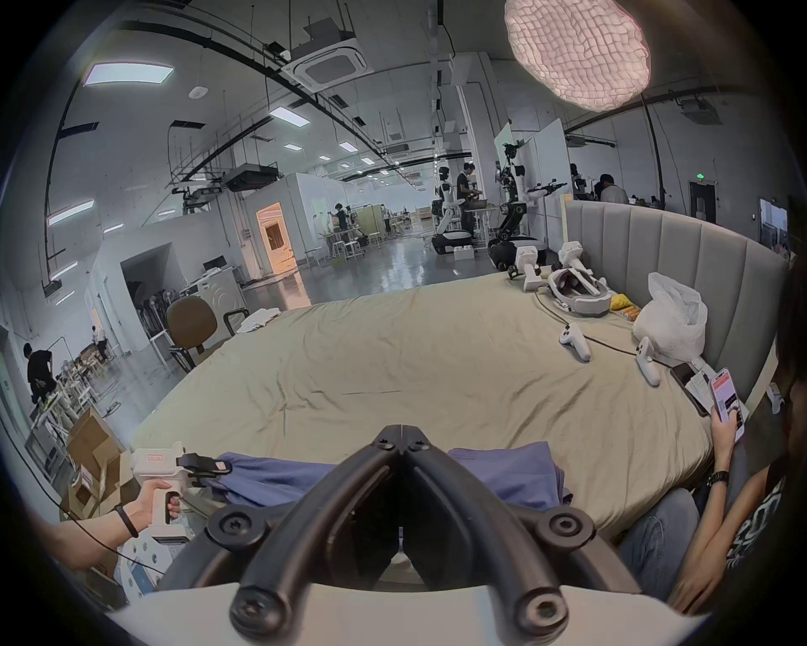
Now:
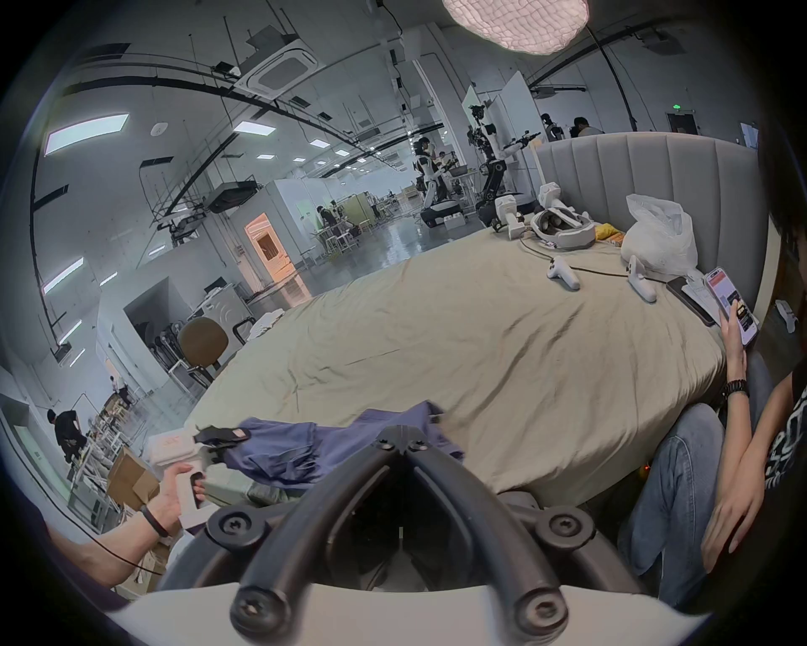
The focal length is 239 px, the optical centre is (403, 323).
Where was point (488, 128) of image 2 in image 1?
[517, 168]
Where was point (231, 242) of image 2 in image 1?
[240, 223]
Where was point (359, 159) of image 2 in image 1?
[382, 171]
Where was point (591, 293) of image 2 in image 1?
[600, 367]
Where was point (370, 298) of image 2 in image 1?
[374, 323]
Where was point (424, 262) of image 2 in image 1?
[434, 296]
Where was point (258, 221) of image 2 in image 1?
[271, 209]
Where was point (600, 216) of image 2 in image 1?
[617, 285]
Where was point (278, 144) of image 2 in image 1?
[308, 138]
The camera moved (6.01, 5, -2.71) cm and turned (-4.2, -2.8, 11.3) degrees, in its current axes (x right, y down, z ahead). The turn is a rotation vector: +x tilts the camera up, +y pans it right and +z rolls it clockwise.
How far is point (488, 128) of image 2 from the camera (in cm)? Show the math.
Match in image 1: (517, 168)
Lens distortion: too large to triangulate
Depth ≈ 185.6 cm
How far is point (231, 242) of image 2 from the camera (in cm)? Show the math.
Match in image 1: (240, 223)
Lens distortion: too large to triangulate
Depth ≈ 631.7 cm
